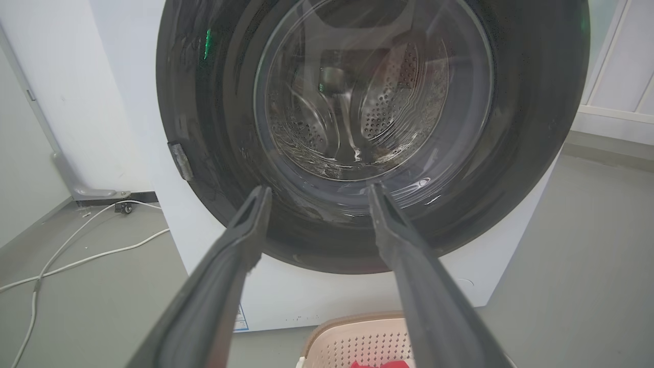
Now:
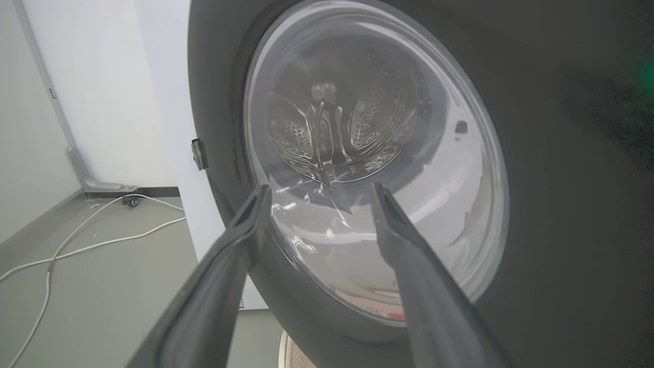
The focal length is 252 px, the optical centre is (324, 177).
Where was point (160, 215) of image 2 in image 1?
[156, 223]
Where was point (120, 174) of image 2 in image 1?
[111, 179]
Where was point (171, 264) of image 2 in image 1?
[168, 278]
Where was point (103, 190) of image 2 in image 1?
[94, 198]
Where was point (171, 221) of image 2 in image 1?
[165, 229]
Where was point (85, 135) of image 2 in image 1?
[70, 139]
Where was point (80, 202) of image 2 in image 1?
[72, 211]
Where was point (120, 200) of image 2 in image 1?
[113, 207]
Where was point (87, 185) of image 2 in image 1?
[76, 193]
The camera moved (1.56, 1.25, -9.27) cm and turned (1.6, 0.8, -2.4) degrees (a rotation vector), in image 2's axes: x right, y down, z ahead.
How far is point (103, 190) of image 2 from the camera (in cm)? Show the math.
In image 1: (94, 198)
Lens distortion: too large to triangulate
Depth by eye ≈ 104.2 cm
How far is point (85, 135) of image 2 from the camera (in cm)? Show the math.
In image 1: (70, 139)
Lens distortion: too large to triangulate
Depth by eye ≈ 96.3 cm
